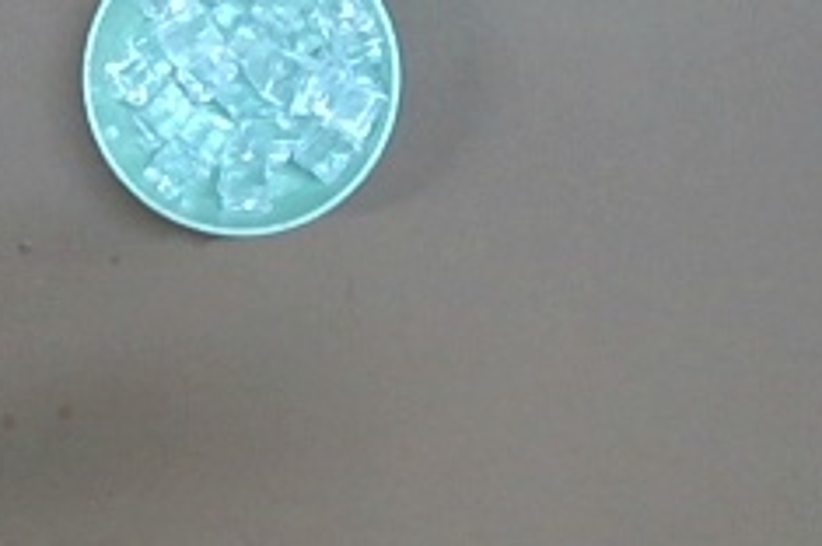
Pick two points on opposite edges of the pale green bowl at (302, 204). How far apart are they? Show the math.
Physical span ≈ 13.4 cm
Edge pixels: (85, 77), (400, 77)
Span in pixels = 400 − 85 = 315 px
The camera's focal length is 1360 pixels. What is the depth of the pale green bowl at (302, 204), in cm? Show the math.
Distance = focal length × physical span ÷ span in pixels = 1360 × 13.4 ÷ 315 = 57.9 cm
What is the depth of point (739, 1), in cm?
61.7
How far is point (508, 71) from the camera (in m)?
0.623
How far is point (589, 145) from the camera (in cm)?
62.6
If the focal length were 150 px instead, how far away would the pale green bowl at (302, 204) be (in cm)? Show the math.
Distance = focal length × physical span ÷ span in pixels = 150 × 13.4 ÷ 315 = 6.4 cm
